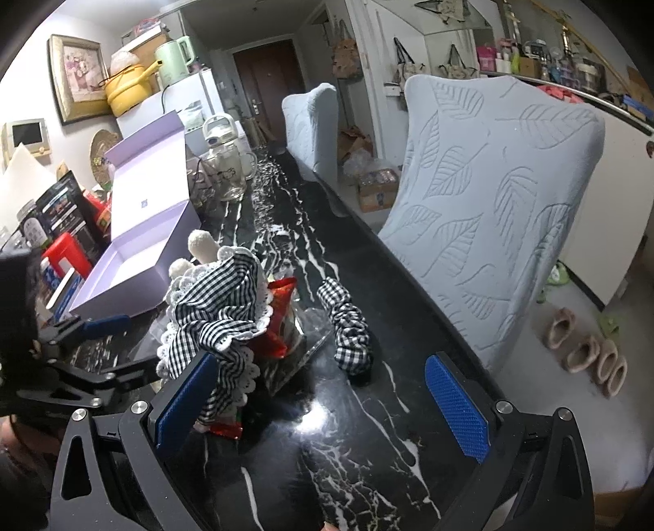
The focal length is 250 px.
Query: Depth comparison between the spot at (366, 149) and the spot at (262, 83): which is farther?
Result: spot at (262, 83)
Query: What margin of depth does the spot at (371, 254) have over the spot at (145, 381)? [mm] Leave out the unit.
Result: 150
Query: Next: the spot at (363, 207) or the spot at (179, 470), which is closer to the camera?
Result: spot at (179, 470)
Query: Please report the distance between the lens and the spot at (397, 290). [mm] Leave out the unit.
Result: 231
